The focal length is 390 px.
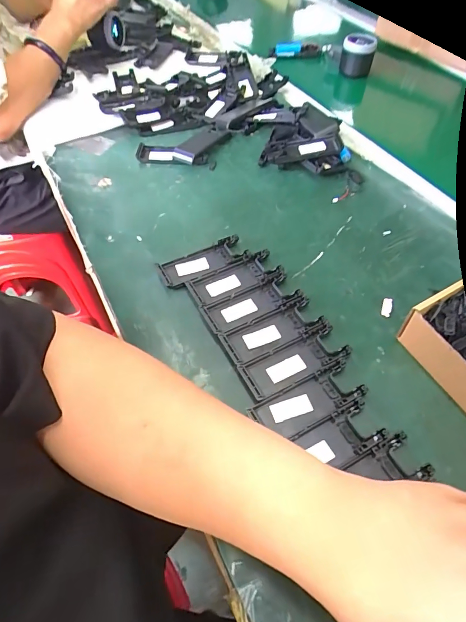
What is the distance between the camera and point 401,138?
78.5 cm

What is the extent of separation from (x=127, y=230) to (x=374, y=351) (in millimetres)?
315

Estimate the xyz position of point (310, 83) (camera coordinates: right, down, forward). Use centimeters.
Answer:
(13.9, -41.2, 69.9)

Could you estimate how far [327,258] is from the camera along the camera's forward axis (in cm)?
44.4

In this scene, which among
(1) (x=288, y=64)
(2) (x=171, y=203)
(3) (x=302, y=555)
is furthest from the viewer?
(1) (x=288, y=64)

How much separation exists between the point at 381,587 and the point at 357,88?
29.72 inches

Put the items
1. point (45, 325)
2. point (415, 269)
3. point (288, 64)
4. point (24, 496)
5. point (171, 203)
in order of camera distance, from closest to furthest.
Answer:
point (24, 496) → point (45, 325) → point (415, 269) → point (171, 203) → point (288, 64)

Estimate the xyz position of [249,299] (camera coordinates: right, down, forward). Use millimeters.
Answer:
(17, -12, 403)

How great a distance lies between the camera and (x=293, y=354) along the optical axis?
36.7 cm

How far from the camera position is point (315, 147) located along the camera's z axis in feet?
1.737

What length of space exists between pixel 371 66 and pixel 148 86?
38.3cm

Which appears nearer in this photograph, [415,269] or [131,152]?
[415,269]

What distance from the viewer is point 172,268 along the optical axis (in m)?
0.437

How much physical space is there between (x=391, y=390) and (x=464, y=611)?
18.5 cm

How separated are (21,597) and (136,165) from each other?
50.5 cm

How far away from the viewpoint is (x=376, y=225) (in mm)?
469

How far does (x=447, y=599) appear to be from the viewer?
180mm

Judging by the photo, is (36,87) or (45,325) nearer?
(45,325)

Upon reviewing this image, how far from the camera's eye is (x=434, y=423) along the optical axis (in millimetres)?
327

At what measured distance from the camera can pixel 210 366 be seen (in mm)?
363

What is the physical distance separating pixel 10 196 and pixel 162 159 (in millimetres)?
389

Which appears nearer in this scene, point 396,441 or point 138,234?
point 396,441

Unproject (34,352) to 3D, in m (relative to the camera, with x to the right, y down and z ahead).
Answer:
(-0.143, 0.030, 0.278)
